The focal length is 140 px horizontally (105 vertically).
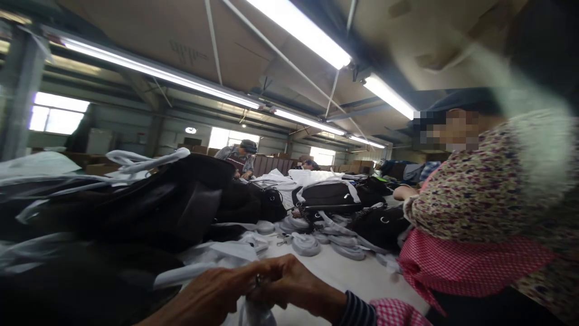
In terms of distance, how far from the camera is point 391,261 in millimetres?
464

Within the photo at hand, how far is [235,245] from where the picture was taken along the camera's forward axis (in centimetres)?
38.0

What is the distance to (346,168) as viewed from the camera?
657.7cm

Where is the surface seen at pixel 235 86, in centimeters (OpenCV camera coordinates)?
(-44.4, -81.0, 115.0)

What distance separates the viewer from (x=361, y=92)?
40.88 inches

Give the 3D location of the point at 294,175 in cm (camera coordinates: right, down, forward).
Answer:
(3.6, 14.6, 112.0)

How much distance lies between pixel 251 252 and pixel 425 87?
4.232 feet

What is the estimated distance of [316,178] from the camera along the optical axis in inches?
41.81

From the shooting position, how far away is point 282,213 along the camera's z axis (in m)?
0.68

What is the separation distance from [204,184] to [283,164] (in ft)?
15.34

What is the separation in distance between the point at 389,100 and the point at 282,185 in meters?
0.96

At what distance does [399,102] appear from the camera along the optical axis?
91.5 cm

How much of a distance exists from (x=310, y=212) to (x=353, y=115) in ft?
4.75

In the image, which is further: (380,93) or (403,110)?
(403,110)

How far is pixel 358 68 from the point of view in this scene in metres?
0.70

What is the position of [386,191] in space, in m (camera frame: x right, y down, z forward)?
(0.655, 0.271, 0.960)

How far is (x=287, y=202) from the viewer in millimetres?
847

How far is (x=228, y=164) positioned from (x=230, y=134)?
20.809 ft

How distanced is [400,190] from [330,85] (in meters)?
0.96
